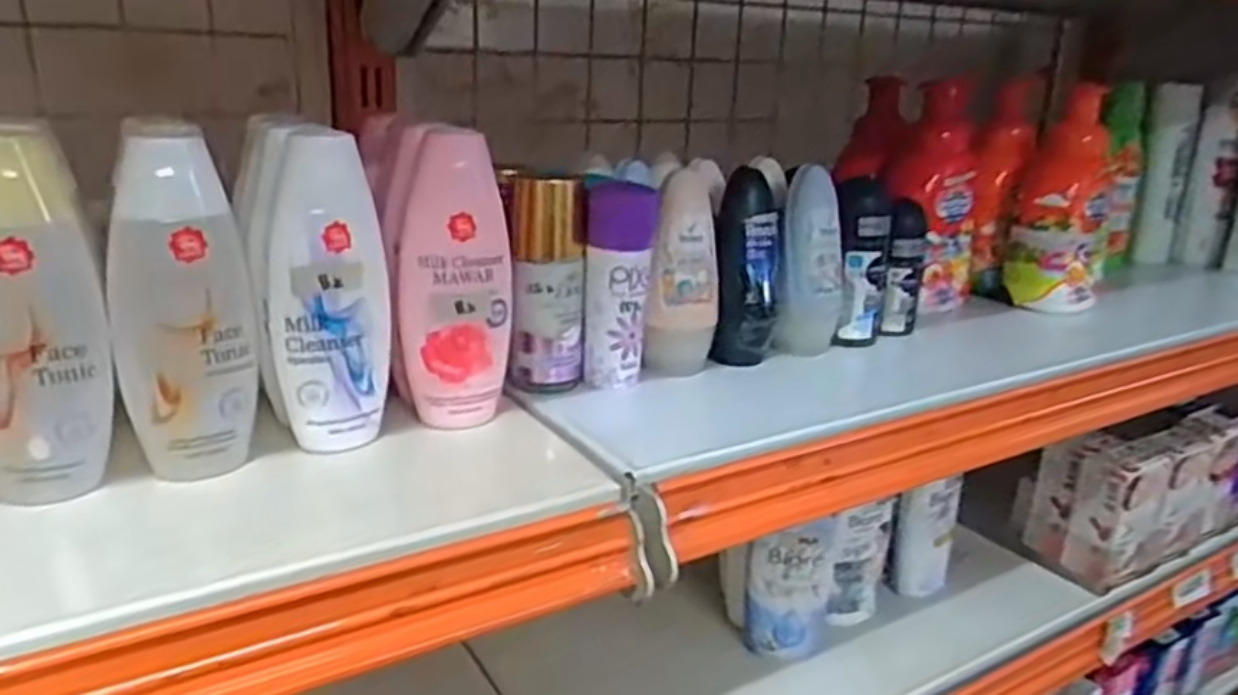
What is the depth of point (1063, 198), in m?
0.616
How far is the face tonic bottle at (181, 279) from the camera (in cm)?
34.5
